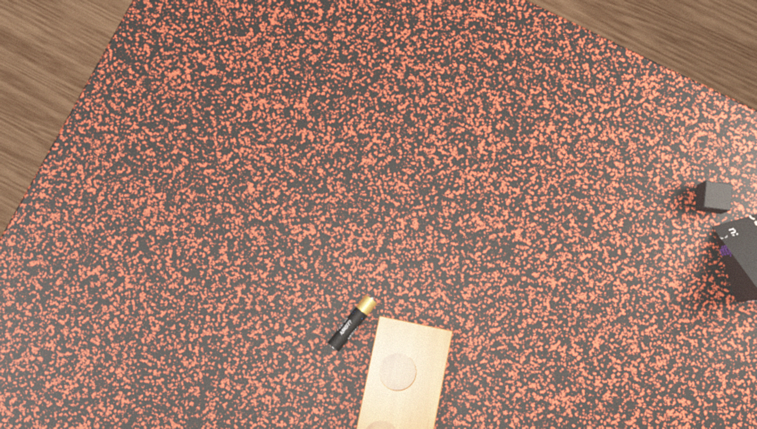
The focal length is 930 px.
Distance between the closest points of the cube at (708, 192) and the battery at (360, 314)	242 mm
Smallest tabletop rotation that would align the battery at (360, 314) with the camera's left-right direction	51°
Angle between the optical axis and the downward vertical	7°
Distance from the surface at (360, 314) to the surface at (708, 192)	262 mm
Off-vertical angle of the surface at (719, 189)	90°
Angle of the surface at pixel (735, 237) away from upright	49°
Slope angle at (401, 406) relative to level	0°
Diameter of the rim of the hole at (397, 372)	26 mm
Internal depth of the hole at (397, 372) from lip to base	10 mm
